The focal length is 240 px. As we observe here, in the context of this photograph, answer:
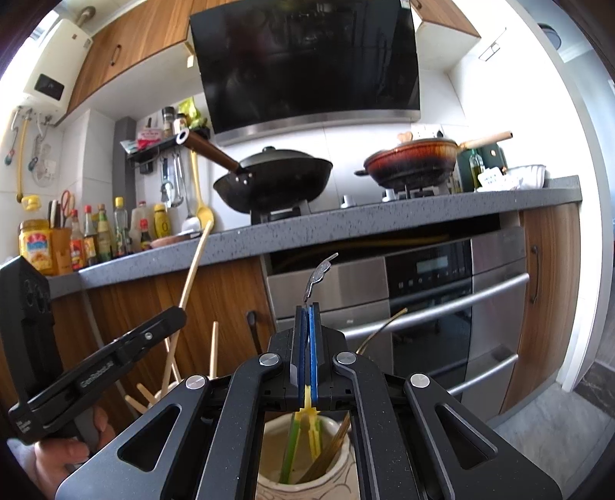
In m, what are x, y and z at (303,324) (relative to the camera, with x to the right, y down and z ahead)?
(-0.002, 0.032, 0.106)

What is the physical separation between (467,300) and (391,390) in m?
0.386

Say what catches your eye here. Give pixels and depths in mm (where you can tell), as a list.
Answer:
- thin metal utensil handle (317, 275)
- oven (427, 292): 395 mm
- grey kitchen counter (346, 227): 353 mm
- black wok (275, 179): 558 mm
- red pan (411, 160): 566 mm

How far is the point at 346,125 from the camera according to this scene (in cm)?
91.4

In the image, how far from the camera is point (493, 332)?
408mm

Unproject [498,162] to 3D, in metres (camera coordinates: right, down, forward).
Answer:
(0.817, -0.392, 0.709)

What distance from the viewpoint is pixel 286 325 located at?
394 mm

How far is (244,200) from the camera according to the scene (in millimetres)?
596

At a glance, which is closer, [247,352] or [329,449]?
[329,449]

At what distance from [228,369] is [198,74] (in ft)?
3.594

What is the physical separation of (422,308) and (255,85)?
92.4 cm

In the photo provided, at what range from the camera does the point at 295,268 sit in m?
0.401

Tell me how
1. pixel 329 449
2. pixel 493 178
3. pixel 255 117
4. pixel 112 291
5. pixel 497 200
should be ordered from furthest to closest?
pixel 255 117 → pixel 493 178 → pixel 112 291 → pixel 497 200 → pixel 329 449

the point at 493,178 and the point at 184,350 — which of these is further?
the point at 493,178

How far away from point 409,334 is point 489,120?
1.083 meters

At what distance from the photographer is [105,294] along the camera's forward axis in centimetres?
38.6

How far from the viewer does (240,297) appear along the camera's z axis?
1.278 ft

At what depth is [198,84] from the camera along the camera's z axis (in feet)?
2.572
